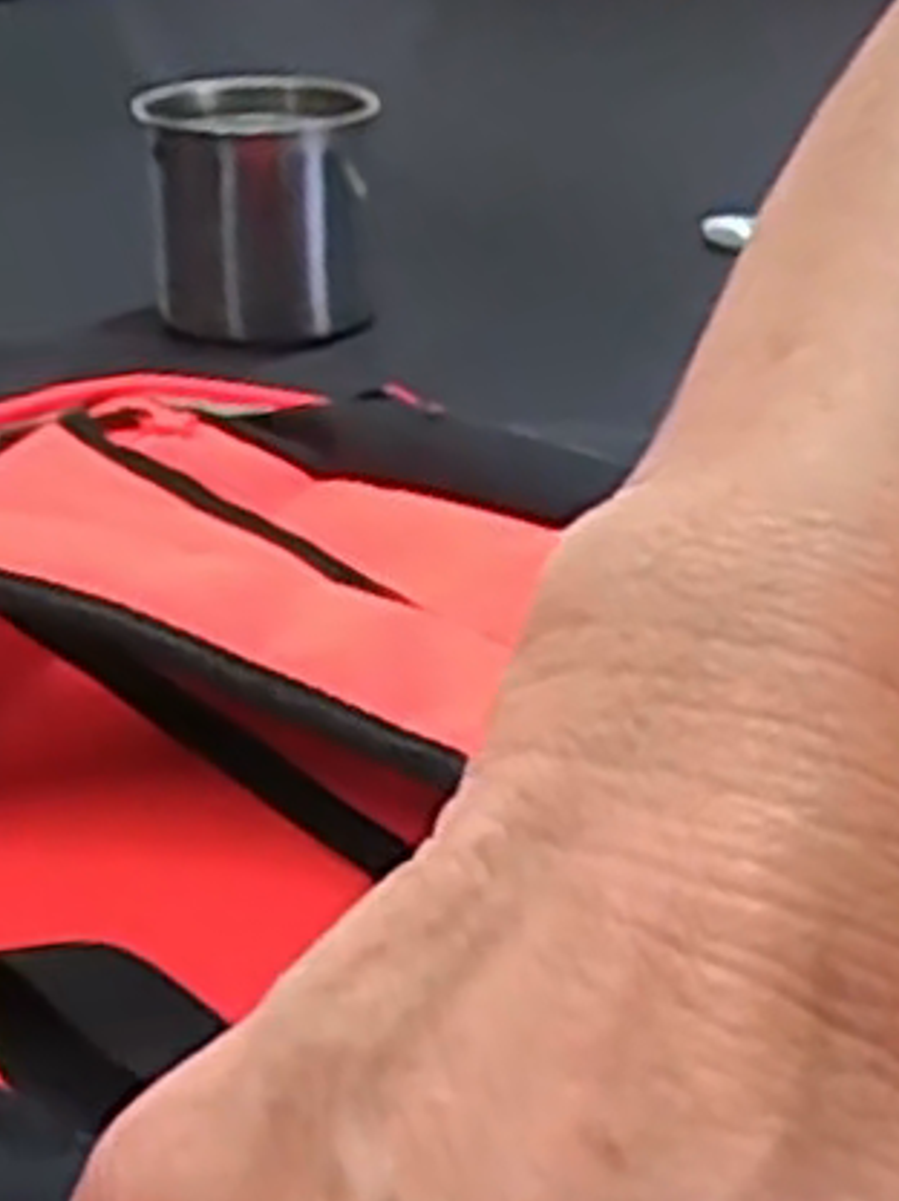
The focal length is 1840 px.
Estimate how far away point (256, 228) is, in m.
0.773
